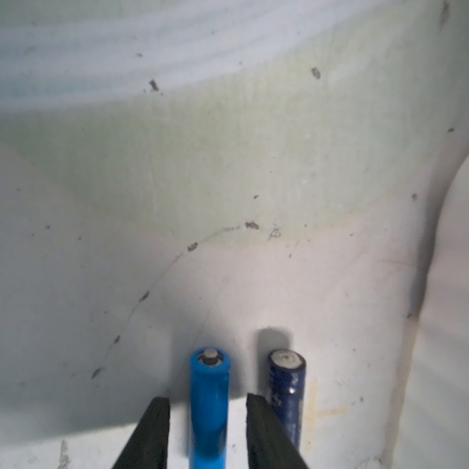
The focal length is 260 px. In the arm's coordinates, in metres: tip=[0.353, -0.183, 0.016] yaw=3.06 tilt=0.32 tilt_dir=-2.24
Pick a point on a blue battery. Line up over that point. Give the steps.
Blue battery: pixel (209, 362)
Where the gripper would land: (208, 397)
Gap right in the picture: about -0.001 m
Gap up in the picture: about 0.016 m
Picture right, in the arm's axes = (cos(yaw), sin(yaw)) = (cos(3.06), sin(3.06)) = (-0.997, 0.082)
Picture up, in the arm's axes = (-sin(yaw), cos(yaw)) = (-0.082, -0.997)
Move = gap right * picture right + gap up * picture up = -0.001 * (-0.997, 0.082) + 0.016 * (-0.082, -0.997) = (0.000, -0.016) m
New position = tip + move = (0.353, -0.183) + (0.000, -0.016) = (0.353, -0.199) m
Length of the move = sqrt(0.000^2 + (-0.016)^2) = 0.016 m
Lined up already (within 0.02 m)? 0.016 < 0.02, so yes
